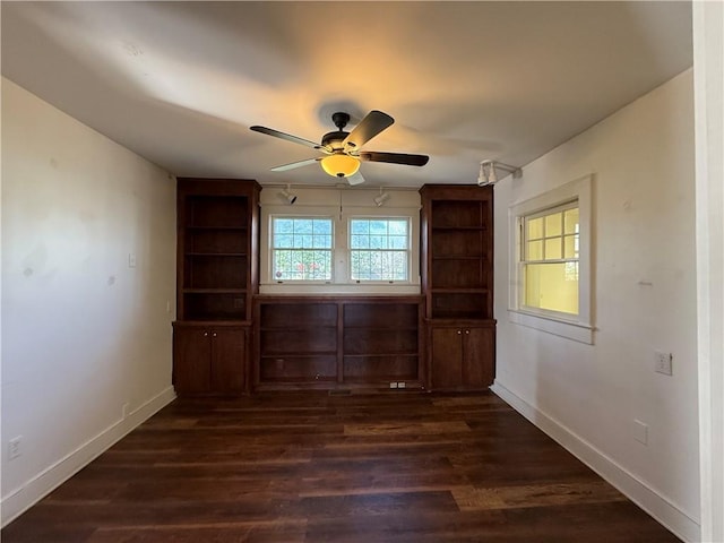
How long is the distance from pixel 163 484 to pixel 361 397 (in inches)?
82.2

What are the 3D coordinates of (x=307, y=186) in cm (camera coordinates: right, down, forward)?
(-69, -108, 432)

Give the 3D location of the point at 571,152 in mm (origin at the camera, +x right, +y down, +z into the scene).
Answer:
(1679, -955, 2736)

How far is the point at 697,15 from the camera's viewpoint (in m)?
0.61

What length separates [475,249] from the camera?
4.45m

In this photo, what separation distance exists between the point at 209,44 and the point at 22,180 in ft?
4.76

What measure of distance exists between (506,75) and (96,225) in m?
3.03

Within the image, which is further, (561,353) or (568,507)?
(561,353)

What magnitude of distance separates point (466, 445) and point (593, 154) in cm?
245

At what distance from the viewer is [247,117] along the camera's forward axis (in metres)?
2.35

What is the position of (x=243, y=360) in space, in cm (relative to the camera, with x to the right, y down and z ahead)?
(-136, 102, 393)

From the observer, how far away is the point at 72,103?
2.19 meters

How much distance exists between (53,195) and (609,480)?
13.6ft

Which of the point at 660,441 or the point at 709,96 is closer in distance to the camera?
the point at 709,96

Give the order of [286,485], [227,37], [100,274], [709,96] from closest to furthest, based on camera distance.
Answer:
[709,96] → [227,37] → [286,485] → [100,274]

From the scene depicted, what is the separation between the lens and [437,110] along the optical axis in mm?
2260

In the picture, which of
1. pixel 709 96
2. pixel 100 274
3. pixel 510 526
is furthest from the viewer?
pixel 100 274

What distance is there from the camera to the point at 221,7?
1.41 meters

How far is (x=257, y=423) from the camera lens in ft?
10.6

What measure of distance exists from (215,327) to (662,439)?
3.93 meters

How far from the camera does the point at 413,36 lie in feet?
5.12

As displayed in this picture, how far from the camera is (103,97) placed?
2121 mm

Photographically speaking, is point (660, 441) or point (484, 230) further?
point (484, 230)
